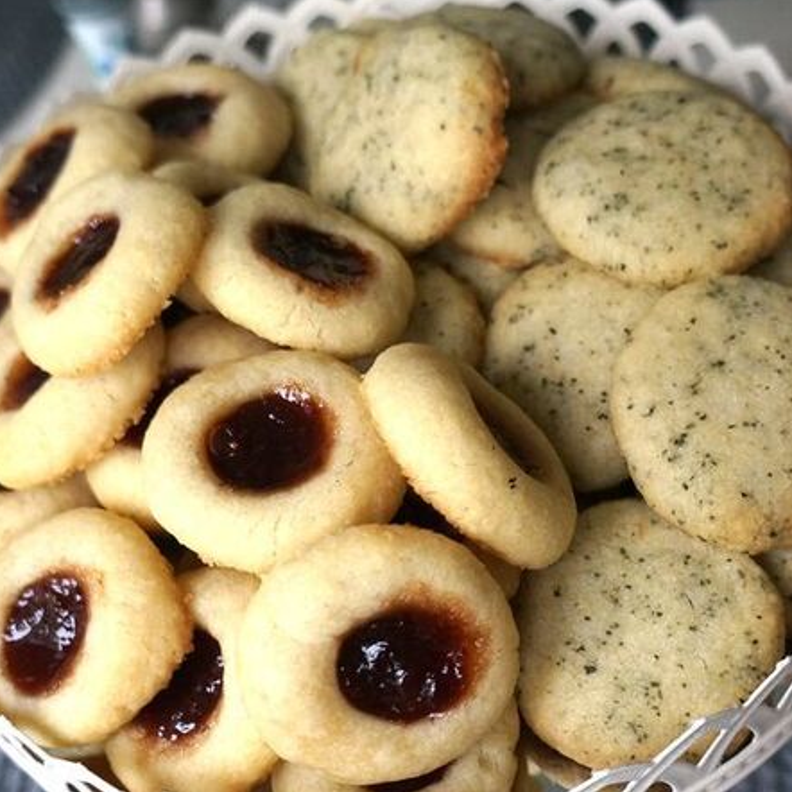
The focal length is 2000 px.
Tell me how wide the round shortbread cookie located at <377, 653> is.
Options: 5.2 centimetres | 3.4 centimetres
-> 5.2 centimetres
